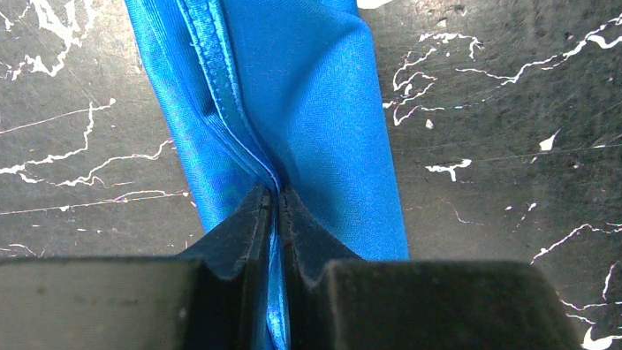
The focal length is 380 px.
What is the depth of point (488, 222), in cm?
15.0
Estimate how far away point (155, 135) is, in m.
0.155
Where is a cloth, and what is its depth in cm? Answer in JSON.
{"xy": [254, 41], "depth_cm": 12.8}
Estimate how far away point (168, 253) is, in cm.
17.4
